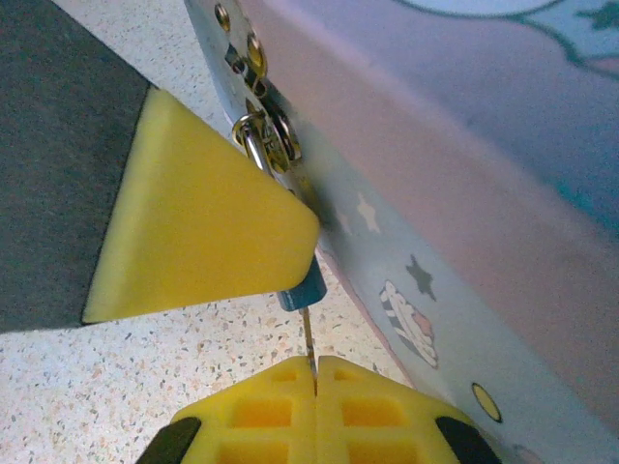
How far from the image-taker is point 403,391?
0.072 metres

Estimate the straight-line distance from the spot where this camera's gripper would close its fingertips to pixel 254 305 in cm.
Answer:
8.0

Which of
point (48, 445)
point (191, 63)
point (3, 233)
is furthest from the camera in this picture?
point (191, 63)

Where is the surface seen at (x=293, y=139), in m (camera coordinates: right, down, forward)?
(-0.004, -0.021, 0.081)

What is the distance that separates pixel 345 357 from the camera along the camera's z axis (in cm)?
14.4

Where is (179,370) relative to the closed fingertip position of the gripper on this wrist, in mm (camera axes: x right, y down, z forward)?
(-61, 27, 78)

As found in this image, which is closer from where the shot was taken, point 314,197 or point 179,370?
point 314,197

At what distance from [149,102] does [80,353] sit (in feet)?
0.642

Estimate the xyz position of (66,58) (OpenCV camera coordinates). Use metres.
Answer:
(-0.034, -0.024, 0.051)

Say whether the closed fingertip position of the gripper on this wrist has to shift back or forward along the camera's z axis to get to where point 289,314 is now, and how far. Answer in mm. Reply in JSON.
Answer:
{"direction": "forward", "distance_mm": 67}

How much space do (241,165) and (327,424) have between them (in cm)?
4.5

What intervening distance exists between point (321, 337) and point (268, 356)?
2.5 centimetres

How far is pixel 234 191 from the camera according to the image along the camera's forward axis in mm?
62

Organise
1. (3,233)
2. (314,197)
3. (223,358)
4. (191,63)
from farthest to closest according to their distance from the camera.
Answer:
(191,63) → (223,358) → (314,197) → (3,233)

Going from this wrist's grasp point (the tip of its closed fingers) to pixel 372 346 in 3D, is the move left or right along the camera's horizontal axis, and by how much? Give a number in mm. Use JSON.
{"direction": "right", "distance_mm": 22}

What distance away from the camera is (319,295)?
0.258ft

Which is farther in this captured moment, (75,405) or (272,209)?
(75,405)

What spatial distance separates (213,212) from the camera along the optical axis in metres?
0.060

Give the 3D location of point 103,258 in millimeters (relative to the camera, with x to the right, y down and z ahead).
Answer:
(-30, 3, 54)

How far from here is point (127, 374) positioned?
18.2cm

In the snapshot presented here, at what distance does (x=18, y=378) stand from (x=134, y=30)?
278mm

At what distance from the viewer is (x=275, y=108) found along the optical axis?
0.081 meters

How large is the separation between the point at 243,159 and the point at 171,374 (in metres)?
0.144

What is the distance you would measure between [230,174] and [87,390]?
184 mm

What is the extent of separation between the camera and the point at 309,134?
0.075 metres

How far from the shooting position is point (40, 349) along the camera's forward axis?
0.214 m
